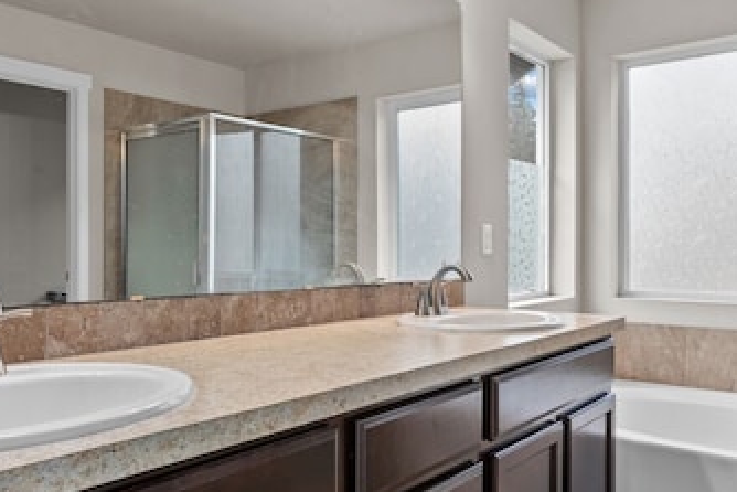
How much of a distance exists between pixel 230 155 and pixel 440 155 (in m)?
0.87

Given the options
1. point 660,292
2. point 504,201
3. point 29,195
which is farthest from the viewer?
point 660,292

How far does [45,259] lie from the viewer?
4.18ft

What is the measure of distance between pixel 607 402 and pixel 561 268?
1347mm

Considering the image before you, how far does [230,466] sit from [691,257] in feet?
9.57

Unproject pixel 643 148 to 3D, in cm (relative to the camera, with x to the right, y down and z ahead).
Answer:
(135, -48, 338)

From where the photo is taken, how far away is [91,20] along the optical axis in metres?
1.37

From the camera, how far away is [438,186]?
2308 mm

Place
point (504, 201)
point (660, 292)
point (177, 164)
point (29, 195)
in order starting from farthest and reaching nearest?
1. point (660, 292)
2. point (504, 201)
3. point (177, 164)
4. point (29, 195)

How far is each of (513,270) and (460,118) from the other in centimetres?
93

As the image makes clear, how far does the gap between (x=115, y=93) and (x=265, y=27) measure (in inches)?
20.2

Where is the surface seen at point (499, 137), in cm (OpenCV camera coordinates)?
(51, -42, 265)

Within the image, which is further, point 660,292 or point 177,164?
point 660,292

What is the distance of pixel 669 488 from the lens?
2.29 m

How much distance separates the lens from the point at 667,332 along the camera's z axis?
319cm

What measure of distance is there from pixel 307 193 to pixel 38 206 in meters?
0.80

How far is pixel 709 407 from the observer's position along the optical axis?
2.92 meters

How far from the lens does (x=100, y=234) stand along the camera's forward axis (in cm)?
136

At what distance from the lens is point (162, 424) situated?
803 millimetres

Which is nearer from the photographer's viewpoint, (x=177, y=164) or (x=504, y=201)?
(x=177, y=164)

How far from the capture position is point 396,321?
6.53 ft

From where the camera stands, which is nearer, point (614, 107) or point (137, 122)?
point (137, 122)

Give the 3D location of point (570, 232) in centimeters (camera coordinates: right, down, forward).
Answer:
(97, -6, 332)
